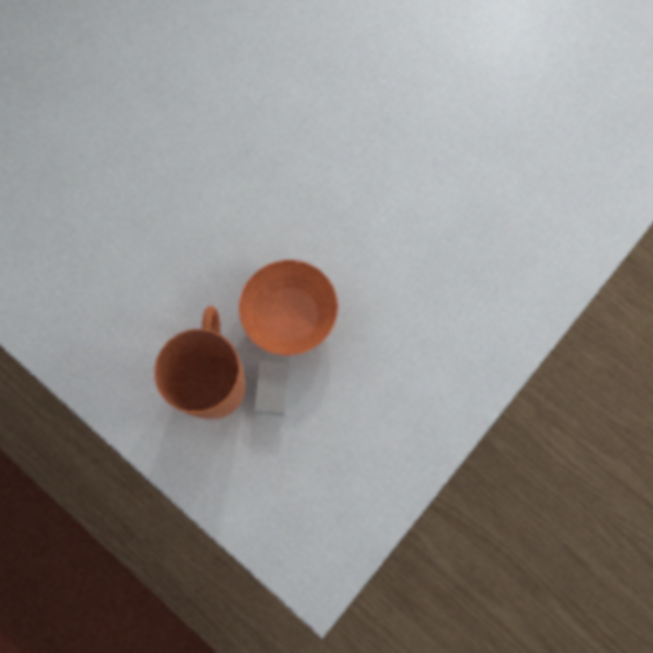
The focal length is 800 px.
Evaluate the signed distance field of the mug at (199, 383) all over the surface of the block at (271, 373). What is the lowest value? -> Approx. 1.4 centimetres.
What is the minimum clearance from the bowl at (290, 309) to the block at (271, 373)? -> Approx. 1.0 centimetres.
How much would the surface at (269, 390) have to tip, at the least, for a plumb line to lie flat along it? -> Approx. 90°.
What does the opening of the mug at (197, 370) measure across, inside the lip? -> Approx. 8.2 centimetres.
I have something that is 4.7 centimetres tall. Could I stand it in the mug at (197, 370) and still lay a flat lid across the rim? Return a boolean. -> True
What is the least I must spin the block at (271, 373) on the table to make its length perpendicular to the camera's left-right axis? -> Approx. 9°.
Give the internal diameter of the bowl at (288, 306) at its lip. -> Approx. 10.6 centimetres.
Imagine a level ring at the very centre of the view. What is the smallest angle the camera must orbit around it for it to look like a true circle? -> Approx. 14°.
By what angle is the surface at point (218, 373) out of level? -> Approx. 0°.
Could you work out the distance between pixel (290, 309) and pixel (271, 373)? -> Approx. 8.1 centimetres.
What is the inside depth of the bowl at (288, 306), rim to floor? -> Approx. 3.3 centimetres.
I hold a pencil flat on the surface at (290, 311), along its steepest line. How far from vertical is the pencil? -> Approx. 90°.
